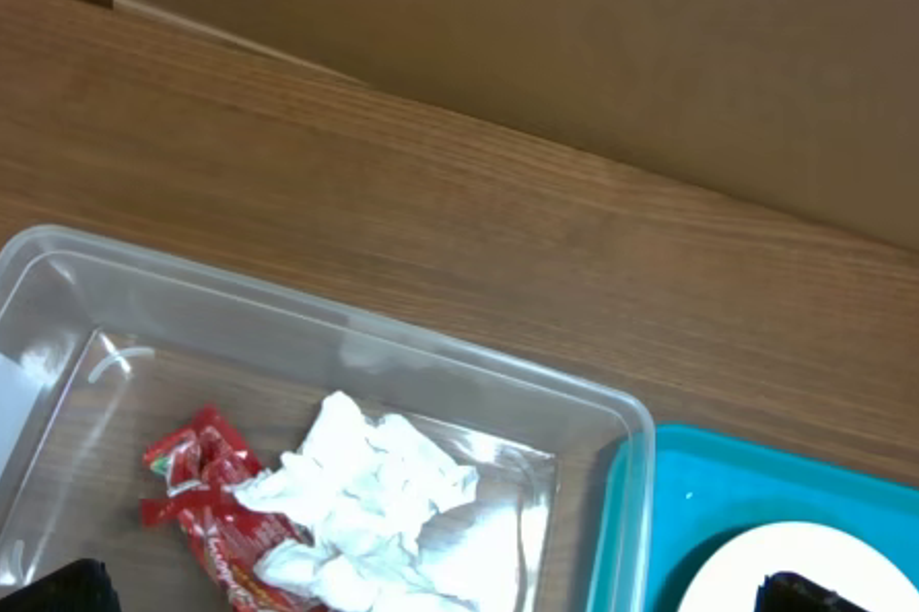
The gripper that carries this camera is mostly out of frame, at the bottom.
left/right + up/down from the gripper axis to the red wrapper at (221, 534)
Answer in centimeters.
left 10.7 cm; down 15.3 cm

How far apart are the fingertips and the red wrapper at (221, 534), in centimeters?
26.6 cm

